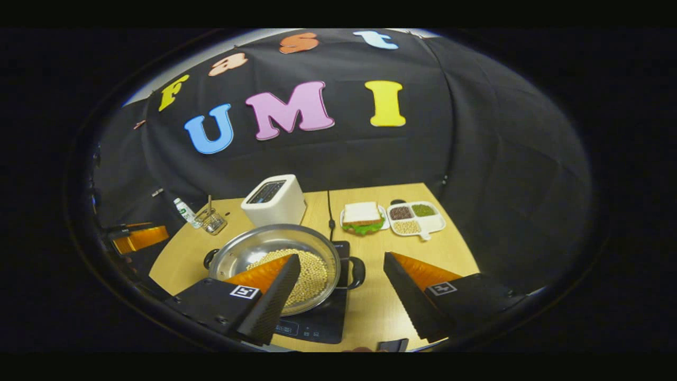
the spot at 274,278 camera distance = 9.7 cm
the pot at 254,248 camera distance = 34.3 cm
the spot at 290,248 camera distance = 34.3 cm
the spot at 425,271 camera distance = 9.7 cm
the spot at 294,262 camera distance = 13.3 cm
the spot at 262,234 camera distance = 34.7 cm
